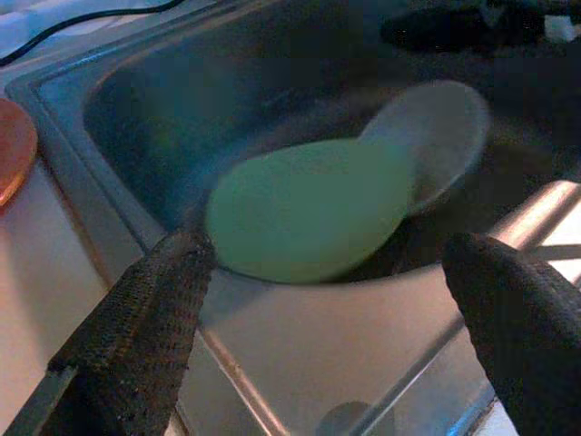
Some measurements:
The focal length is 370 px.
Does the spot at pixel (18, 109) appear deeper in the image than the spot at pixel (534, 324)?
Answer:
yes
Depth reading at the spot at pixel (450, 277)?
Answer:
Close to 9.8 cm.
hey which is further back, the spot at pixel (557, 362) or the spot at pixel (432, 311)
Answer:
That would be the spot at pixel (432, 311).
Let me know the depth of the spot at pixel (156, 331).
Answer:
6.8 cm from the camera.
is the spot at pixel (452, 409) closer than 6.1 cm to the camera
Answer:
no
